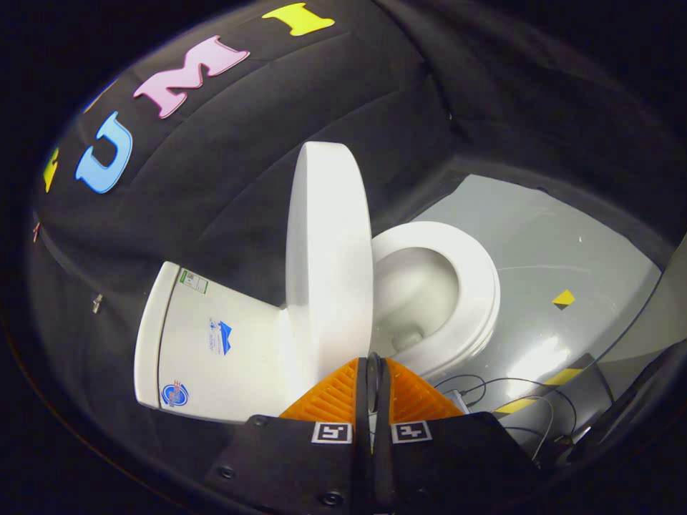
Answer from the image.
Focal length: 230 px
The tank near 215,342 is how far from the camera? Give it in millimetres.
About 349 mm.
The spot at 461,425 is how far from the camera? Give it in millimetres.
About 54 mm.
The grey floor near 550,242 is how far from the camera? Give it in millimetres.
About 560 mm.
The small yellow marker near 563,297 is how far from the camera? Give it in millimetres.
About 448 mm.
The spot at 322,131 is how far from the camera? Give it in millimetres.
About 680 mm.
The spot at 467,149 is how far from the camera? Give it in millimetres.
About 880 mm.
